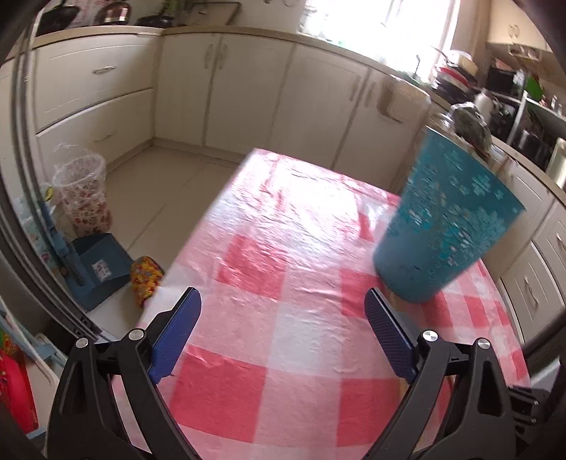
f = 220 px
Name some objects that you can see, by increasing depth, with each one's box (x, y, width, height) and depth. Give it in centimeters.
1. blue trash can: [374, 128, 150, 175]; 13.6 cm
2. white cabinet: [334, 70, 97, 121]; 78.6 cm
3. white cabinet: [155, 33, 66, 112]; 81.4 cm
4. white cabinet: [268, 45, 101, 123]; 87.3 cm
5. white cabinet: [206, 35, 87, 119]; 87.8 cm

